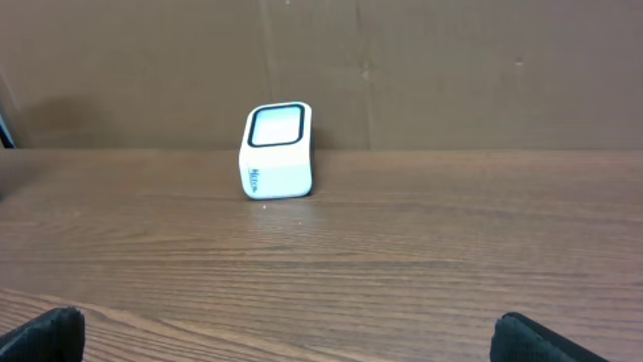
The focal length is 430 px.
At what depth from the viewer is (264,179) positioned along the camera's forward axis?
0.529 m

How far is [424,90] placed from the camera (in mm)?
592

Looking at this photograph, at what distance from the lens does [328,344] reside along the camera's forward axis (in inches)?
12.89

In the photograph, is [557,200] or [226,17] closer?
[557,200]

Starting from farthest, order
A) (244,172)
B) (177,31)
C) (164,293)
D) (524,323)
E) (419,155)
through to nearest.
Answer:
(177,31) → (419,155) → (244,172) → (164,293) → (524,323)

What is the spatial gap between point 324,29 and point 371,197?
0.248 meters

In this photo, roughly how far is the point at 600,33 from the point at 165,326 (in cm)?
55.4

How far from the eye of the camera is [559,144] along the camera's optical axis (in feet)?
1.880

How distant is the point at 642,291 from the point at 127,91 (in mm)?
767

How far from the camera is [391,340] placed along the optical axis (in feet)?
1.069

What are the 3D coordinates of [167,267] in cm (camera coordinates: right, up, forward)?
(-16.1, -9.0, 43.7)

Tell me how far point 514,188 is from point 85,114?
76.8 cm

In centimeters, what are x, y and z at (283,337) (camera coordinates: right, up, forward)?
(-3.1, -12.3, 33.7)

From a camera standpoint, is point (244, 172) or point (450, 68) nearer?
point (244, 172)

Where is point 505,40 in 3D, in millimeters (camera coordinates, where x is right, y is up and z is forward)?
(222, 172, 534)

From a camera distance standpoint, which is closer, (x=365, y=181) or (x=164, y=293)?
(x=164, y=293)

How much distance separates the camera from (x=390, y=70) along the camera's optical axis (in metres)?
0.593

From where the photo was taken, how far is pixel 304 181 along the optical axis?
20.84 inches

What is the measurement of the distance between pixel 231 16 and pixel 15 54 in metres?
0.506

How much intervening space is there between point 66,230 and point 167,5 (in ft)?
1.214

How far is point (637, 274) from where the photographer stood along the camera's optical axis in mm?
361

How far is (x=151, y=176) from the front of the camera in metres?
0.664

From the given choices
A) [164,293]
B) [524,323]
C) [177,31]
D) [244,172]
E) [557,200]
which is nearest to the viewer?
[524,323]
